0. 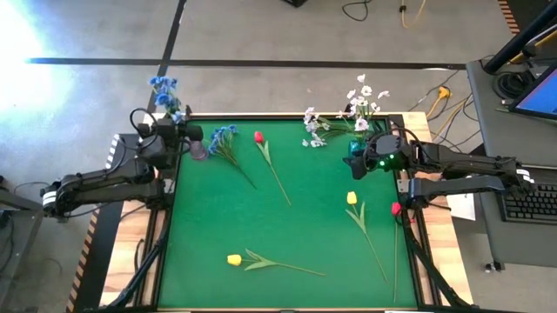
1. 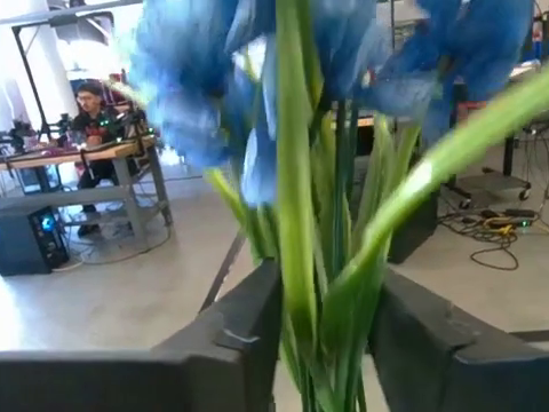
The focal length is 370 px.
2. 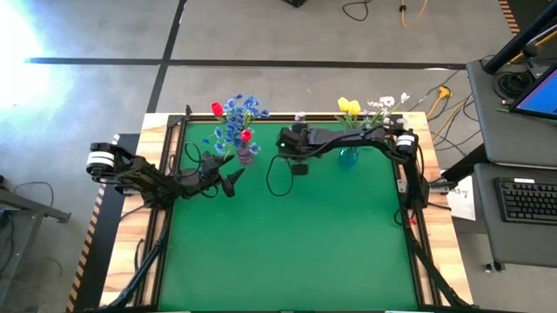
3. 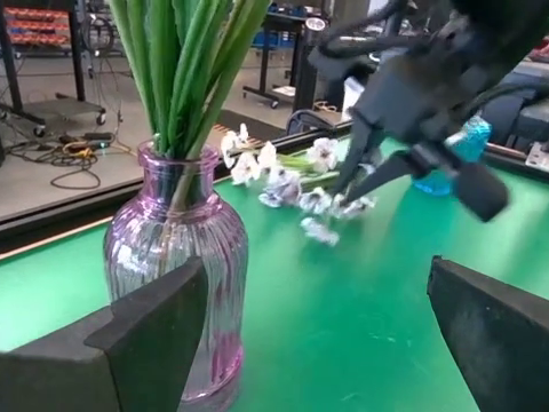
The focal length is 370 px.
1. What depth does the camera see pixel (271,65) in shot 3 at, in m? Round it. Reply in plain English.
Pixel (271,65) in shot 3 sits 5.1 meters from the camera.
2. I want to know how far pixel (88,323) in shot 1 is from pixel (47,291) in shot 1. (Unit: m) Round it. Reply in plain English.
Straight-line distance, pixel (88,323) in shot 1 to pixel (47,291) in shot 1: 0.7 meters.
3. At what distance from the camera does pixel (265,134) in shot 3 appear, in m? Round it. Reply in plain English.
The range from the camera to pixel (265,134) in shot 3 is 3.3 meters.
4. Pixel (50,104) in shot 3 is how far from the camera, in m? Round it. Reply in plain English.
Measured from the camera, pixel (50,104) in shot 3 is 3.0 meters away.
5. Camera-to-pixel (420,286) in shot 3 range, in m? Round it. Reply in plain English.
From the lens, pixel (420,286) in shot 3 is about 0.3 meters away.
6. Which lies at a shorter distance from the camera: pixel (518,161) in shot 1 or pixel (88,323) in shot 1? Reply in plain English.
Checking pixel (518,161) in shot 1 against pixel (88,323) in shot 1, the one with less depth is pixel (88,323) in shot 1.
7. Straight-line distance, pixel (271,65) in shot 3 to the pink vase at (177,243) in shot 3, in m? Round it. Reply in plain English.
The vector from pixel (271,65) in shot 3 to the pink vase at (177,243) in shot 3 has a length of 5.3 meters.
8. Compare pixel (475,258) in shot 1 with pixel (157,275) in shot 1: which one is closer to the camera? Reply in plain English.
Of pixel (157,275) in shot 1 and pixel (475,258) in shot 1, the one nearer the lens is pixel (475,258) in shot 1.
